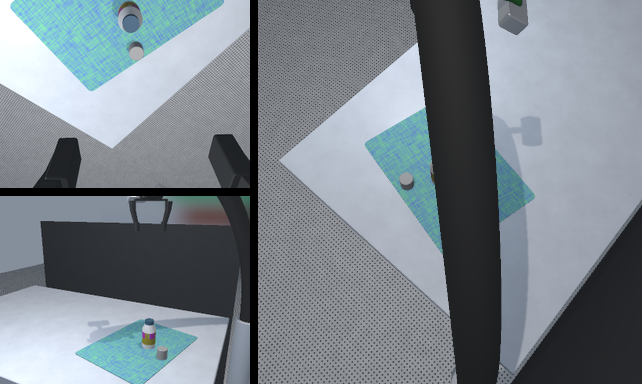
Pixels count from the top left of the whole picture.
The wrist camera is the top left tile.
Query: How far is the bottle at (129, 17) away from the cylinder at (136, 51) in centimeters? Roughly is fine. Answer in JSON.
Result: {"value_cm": 11}
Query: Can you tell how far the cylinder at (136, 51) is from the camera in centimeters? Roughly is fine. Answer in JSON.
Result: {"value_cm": 47}
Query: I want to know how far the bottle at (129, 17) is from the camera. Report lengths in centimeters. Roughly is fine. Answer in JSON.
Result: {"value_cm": 37}
